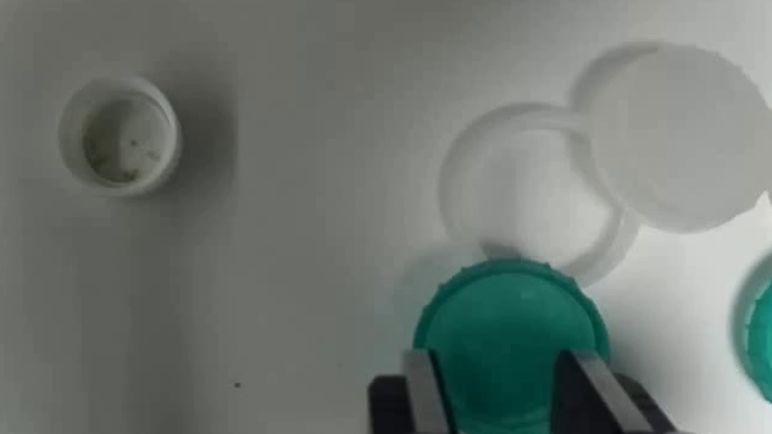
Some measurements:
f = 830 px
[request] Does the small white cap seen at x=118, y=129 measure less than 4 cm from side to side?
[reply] Yes.
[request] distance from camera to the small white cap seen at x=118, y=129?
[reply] 0.195 m.
